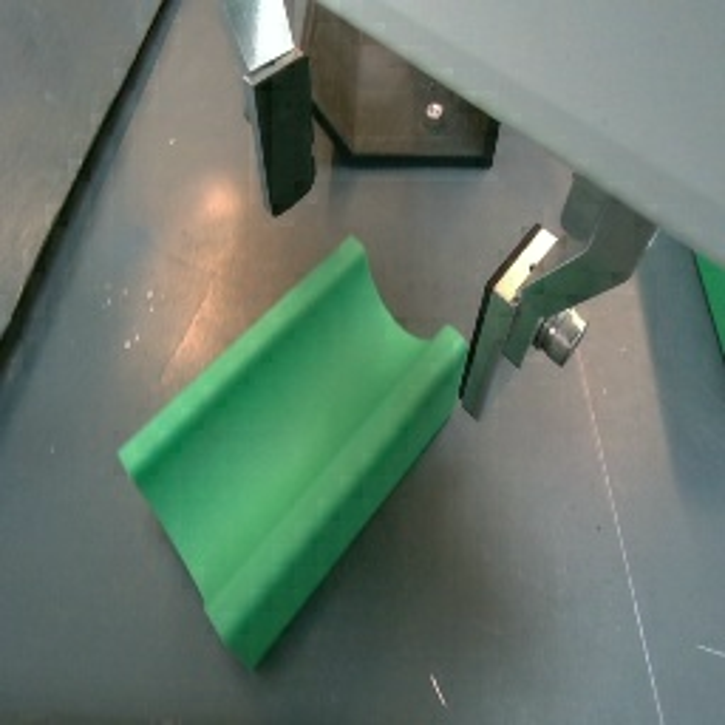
far object the spot at (154, 126) vs the spot at (624, 182) = spot at (154, 126)
range the spot at (624, 182) to the spot at (329, 287) (cm) = 12.1
further back: the spot at (482, 324) or the spot at (329, 287) = spot at (329, 287)
camera range to the spot at (182, 41) (cm) = 31.6
